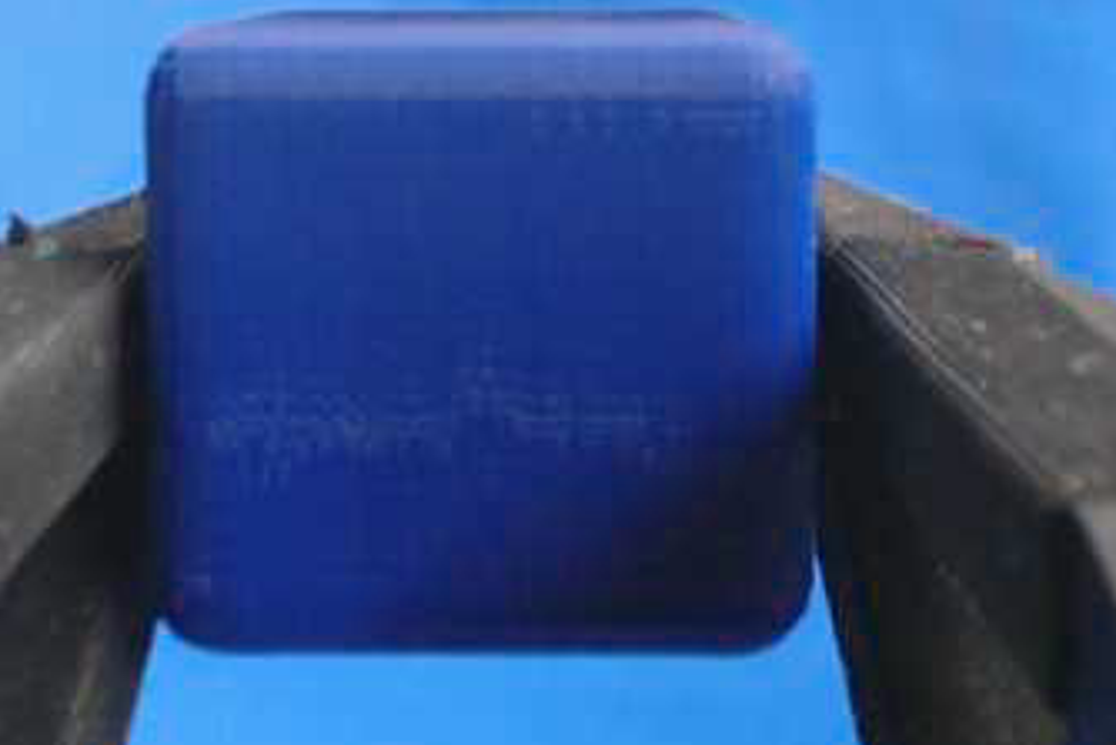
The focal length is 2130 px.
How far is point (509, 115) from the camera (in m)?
0.134
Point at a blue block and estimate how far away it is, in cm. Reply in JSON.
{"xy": [486, 272], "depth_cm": 13.5}
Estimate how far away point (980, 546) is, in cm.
11.2
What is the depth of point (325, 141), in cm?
13.5
